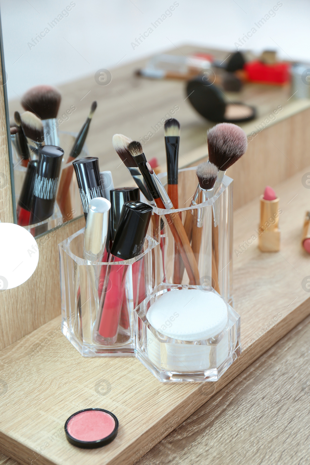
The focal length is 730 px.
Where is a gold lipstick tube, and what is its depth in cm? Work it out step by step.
Pixel: (269, 226)
Edges: (269, 200), (269, 251)
Apparent size = 251 − 200 = 51 px
Real size ≈ 5.0 cm
Depth = focal length × real size / apparent size = 730 × 5.0 / 51 = 71.6 cm
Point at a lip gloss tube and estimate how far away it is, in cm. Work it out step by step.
Pixel: (119, 273)
Edges: (101, 343), (138, 201)
Apparent size = √((138 − 101)² + (343 − 201)²) = 147 px
Real size ≈ 10.9 cm
Depth = focal length × real size / apparent size = 730 × 10.9 / 147 = 54.1 cm
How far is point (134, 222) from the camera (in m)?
0.526
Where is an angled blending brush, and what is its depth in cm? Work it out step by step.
Pixel: (166, 205)
Edges: (134, 141), (198, 283)
Apparent size = √((198 − 134)² + (283 − 141)²) = 156 px
Real size ≈ 12.0 cm
Depth = focal length × real size / apparent size = 730 × 12.0 / 156 = 56.2 cm
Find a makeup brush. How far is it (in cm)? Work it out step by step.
Pixel: (223, 159)
Edges: (212, 272), (227, 122)
Apparent size = √((227 − 212)² + (272 − 122)²) = 151 px
Real size ≈ 11.5 cm
Depth = focal length × real size / apparent size = 730 × 11.5 / 151 = 55.6 cm
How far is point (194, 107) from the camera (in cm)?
78.0
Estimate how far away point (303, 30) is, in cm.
97.7
